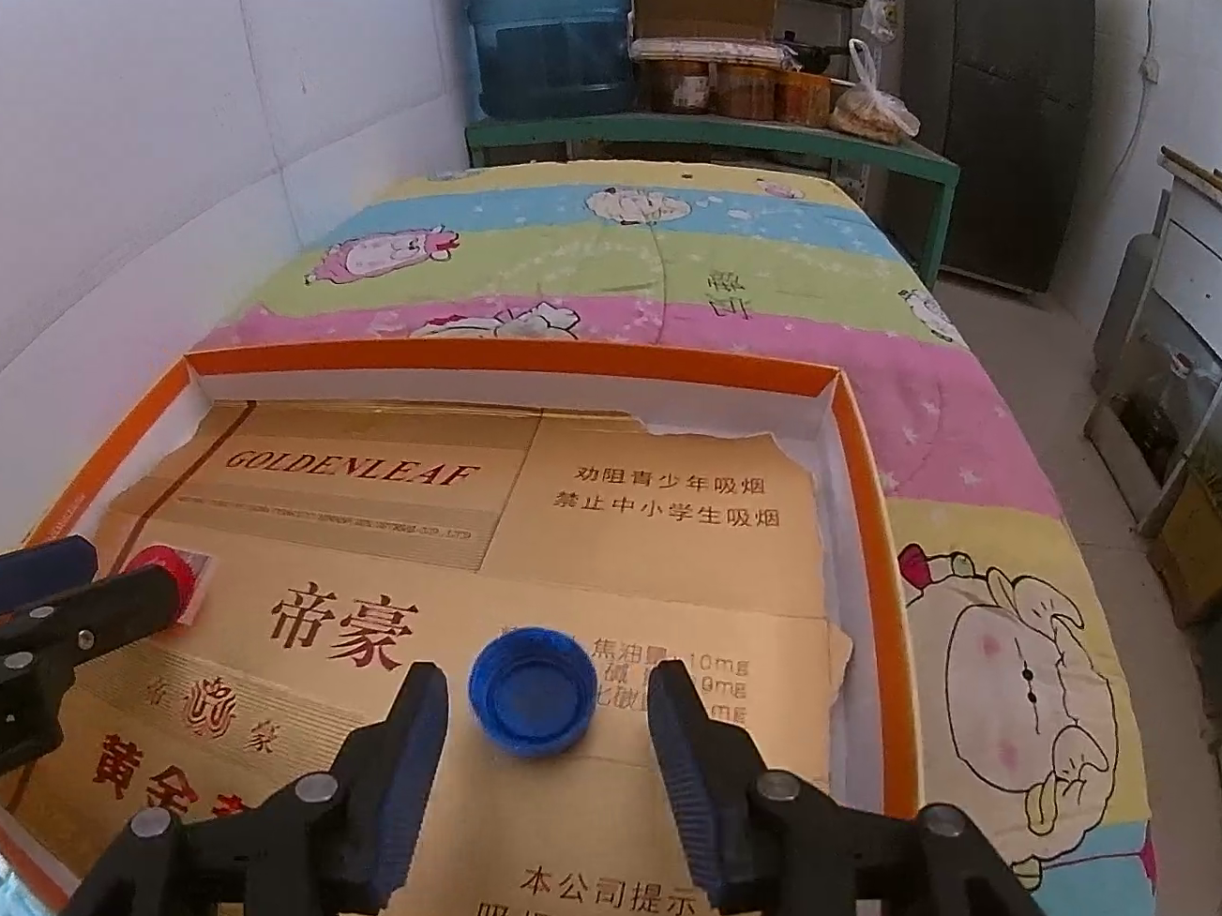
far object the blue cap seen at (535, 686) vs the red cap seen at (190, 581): red cap
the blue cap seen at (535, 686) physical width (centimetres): 3
